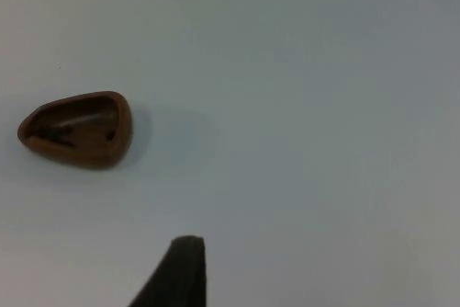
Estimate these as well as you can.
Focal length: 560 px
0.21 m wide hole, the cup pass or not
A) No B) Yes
B
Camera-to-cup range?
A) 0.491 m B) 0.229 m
A
